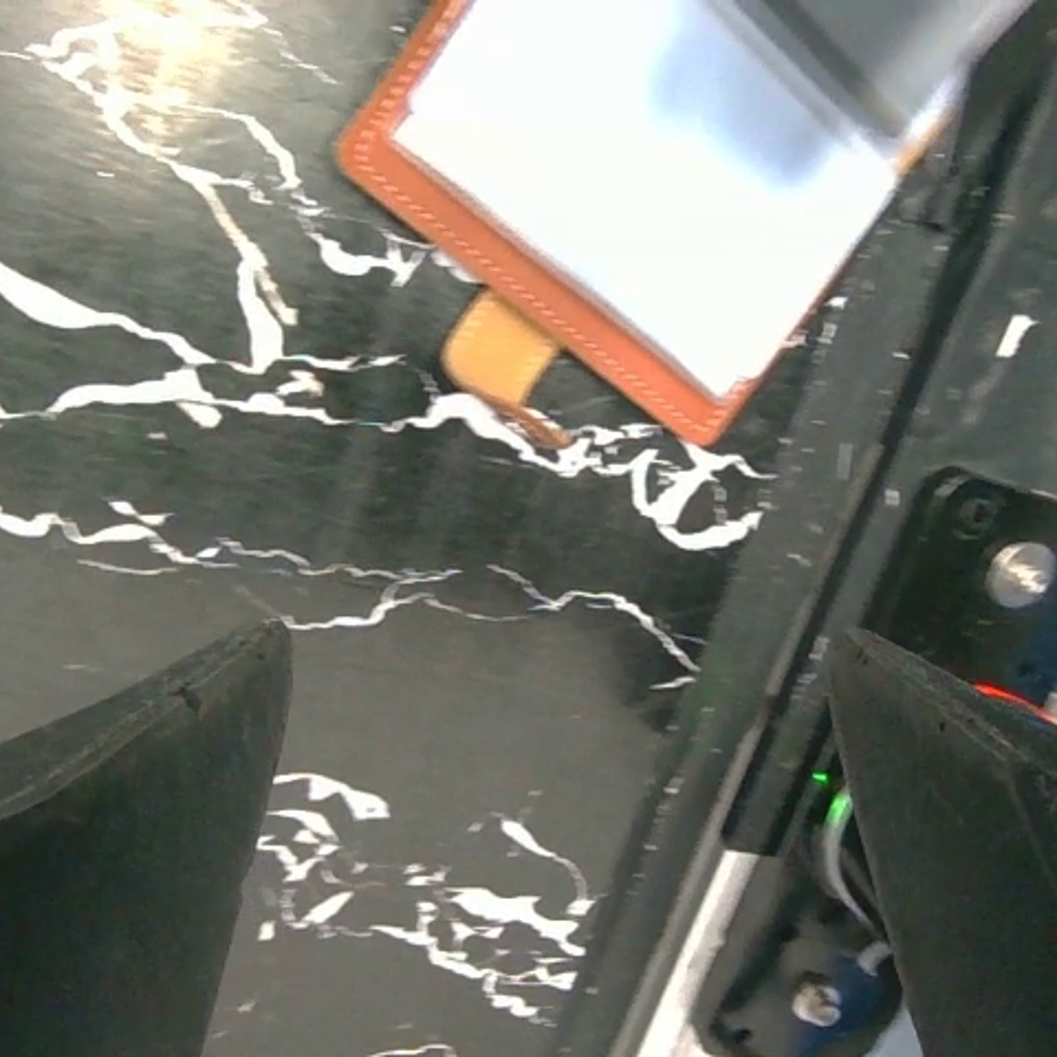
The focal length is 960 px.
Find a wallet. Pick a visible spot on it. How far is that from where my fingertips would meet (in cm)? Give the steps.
Where the fingertips would meet: at (555, 651), depth ≈ 14.9 cm
Wallet: at (591, 144), depth ≈ 19.5 cm
Forward = object depth − fingertip depth = 19.5 − 14.9 = 4.6 cm
Right of the fingertips ≈ 0.7 cm
Down from the fingertips ≈ -9.8 cm
Distance = √(forward² + right² + down²) = √(4.6² + 0.7² + (-9.8)²) = 10.8 cm
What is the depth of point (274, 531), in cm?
21.7
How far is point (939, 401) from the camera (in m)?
0.255
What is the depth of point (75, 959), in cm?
8.5
